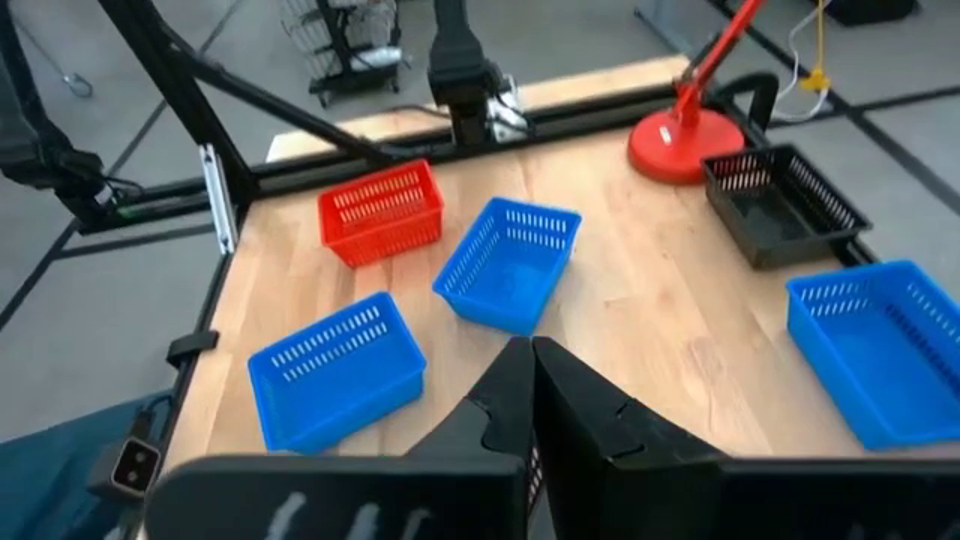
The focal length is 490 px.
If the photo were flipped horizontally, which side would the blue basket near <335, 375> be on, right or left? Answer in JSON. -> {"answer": "right"}
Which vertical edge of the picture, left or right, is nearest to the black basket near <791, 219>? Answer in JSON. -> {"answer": "right"}
